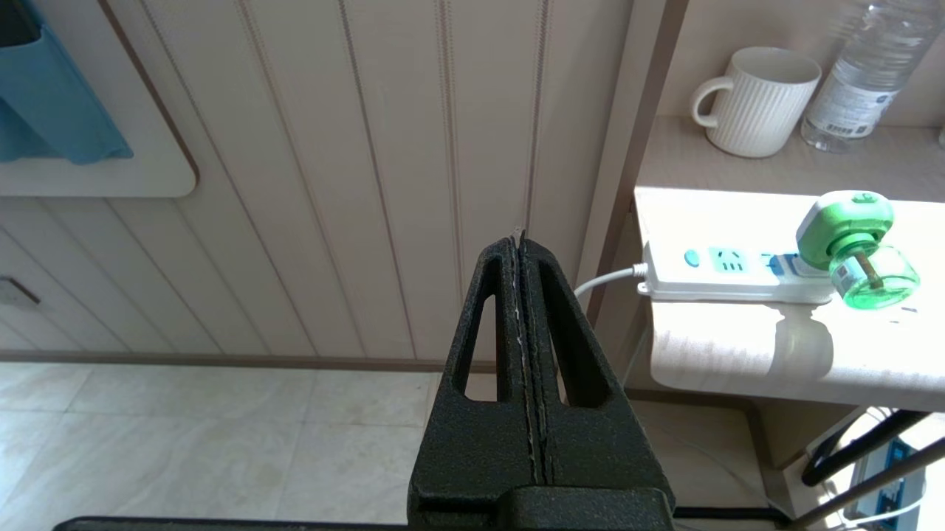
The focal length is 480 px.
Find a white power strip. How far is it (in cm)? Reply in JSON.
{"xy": [717, 271], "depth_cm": 41.6}
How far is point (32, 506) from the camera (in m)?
1.09
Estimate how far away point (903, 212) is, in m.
0.49
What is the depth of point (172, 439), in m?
1.17
